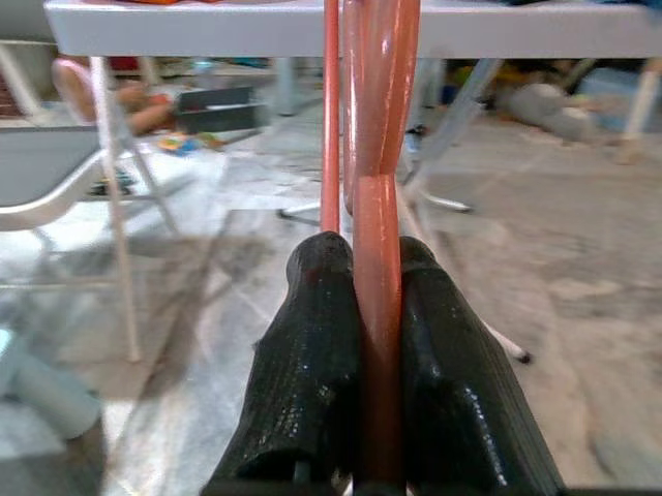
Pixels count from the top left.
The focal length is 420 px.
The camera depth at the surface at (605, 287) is 108 cm.
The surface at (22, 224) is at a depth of 71 cm.
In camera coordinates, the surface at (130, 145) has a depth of 96 cm.
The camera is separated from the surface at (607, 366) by 92 cm.
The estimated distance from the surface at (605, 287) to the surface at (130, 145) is 122 cm.
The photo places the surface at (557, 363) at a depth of 93 cm.
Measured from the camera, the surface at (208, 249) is 123 cm away.
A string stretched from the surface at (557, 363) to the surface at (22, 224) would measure 108 cm.
